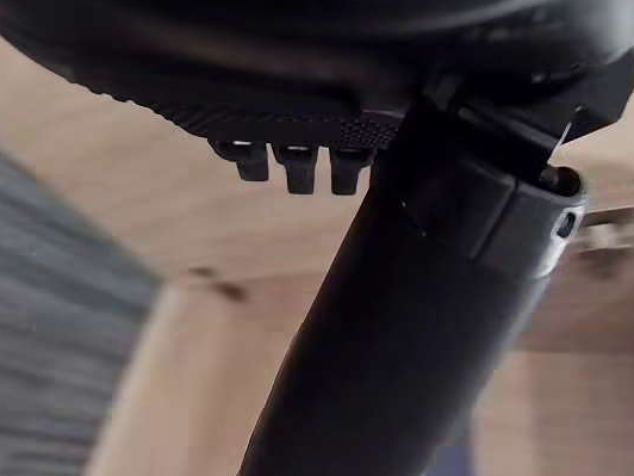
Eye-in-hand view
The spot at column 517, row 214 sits 4 centimeters from the camera.
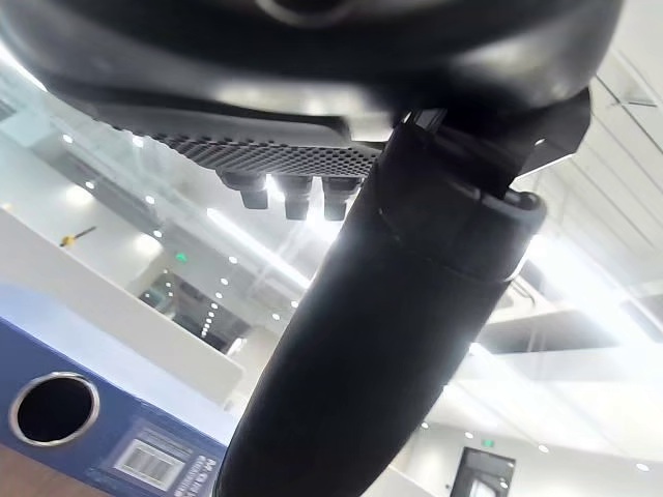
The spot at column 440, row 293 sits 5 centimeters from the camera.
